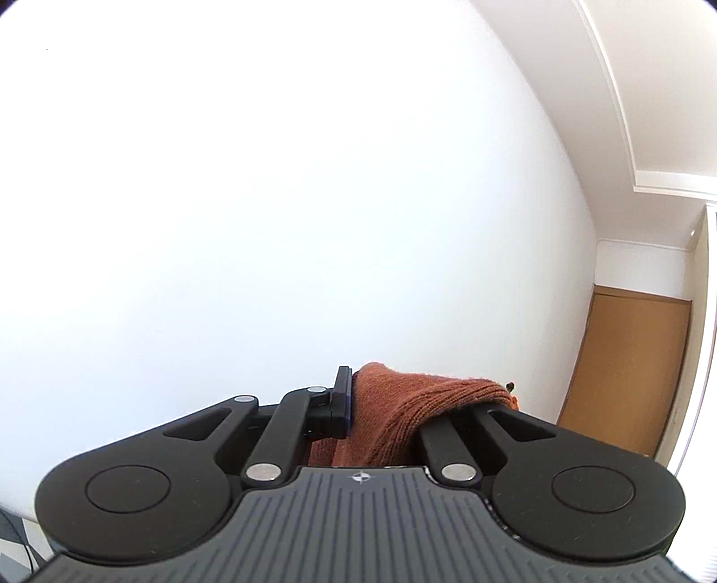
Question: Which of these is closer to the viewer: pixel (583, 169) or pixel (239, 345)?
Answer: Pixel (239, 345)

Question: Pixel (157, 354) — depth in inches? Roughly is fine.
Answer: 14 in

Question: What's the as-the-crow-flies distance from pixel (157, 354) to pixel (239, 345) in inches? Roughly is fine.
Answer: 4 in

